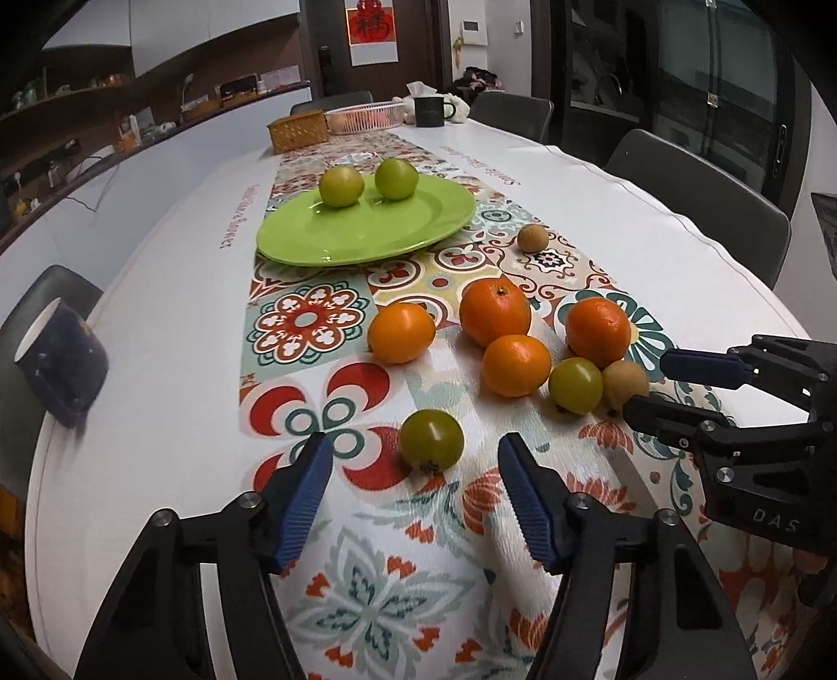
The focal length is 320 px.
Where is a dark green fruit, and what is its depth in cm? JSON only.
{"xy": [432, 440], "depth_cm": 12.7}
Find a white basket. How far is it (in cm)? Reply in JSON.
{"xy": [366, 116], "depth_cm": 71.1}
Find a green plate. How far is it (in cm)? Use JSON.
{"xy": [335, 241], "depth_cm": 27.8}
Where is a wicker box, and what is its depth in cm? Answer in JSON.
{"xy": [298, 131], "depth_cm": 67.1}
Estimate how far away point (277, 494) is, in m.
0.079
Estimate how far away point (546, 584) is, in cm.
10.0
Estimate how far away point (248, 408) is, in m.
0.169
